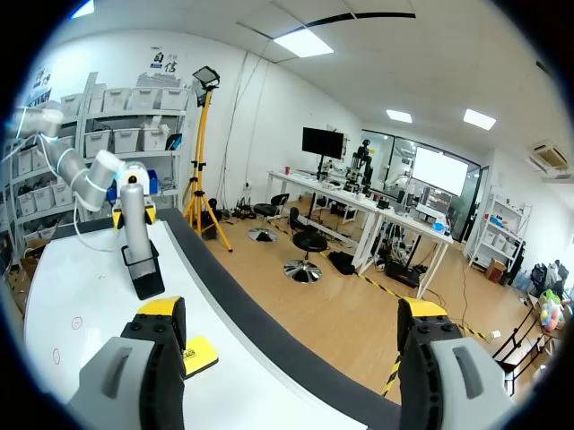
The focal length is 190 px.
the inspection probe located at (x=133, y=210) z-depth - 0.24 meters
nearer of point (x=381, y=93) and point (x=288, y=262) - Point (x=288, y=262)
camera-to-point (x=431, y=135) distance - 3.82 meters
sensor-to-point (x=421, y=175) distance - 1.59 meters
